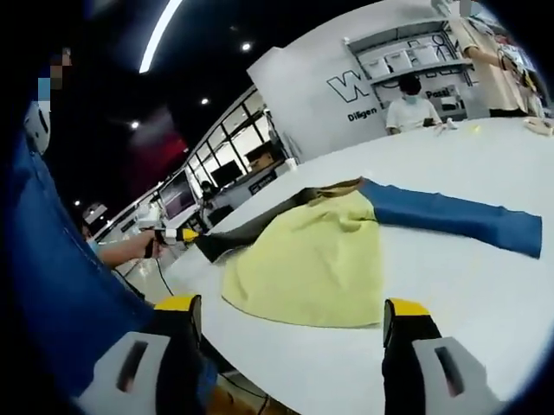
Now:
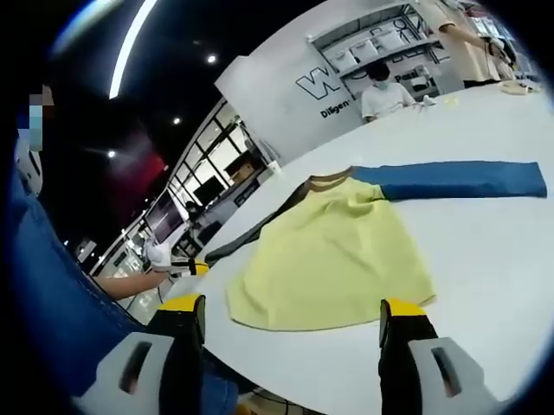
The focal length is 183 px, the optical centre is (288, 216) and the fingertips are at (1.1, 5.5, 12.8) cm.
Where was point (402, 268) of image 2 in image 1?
[362, 290]
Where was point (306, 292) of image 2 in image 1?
[283, 288]
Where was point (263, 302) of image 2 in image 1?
[247, 288]
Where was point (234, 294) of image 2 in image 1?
[227, 275]
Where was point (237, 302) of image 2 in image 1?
[228, 282]
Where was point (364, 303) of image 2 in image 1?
[322, 311]
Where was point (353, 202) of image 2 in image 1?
[344, 218]
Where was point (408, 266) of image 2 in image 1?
[367, 289]
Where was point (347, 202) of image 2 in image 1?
[339, 217]
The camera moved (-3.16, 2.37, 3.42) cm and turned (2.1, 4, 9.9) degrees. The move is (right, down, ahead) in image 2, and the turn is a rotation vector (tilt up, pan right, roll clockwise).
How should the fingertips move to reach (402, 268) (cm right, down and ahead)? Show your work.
In image 1: (362, 290)
Lens distortion: too large to triangulate
Depth by eye: about 16.9 cm
Right of the camera: about 12.8 cm
Down from the camera: about 5.8 cm
Offset = (right, down, depth) - fingertips = (12.8, 5.8, 16.9) - (1.1, 5.5, 12.8) = (11.7, 0.3, 4.1) cm
Would the fingertips close on that exact spot? no
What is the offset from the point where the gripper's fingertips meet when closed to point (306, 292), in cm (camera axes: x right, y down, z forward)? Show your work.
In image 1: (283, 288)
Lens distortion: small
With the camera's turn undone = (283, 288) rotated by (-2.1, -4, -9.9) degrees = (283, 297)
Parallax in x = 283 - 306 = -23 px
Pixels from centre = 283 - 288 = -5 px
Depth = (focal length * move right - pixels from centre * move ahead) / parallax = (183 * (-3.16) - (-5) * 3.42) / (-23) = (-578.28 - (-17.1)) / (-23) = -561.18 / (-23) = 24.4 cm
Right of the camera: about 2.7 cm
Down from the camera: about 10.9 cm
Offset = (right, down, depth) - fingertips = (2.7, 10.9, 24.4) - (1.1, 5.5, 12.8) = (1.6, 5.4, 11.6) cm
Would the fingertips close on that exact spot? no
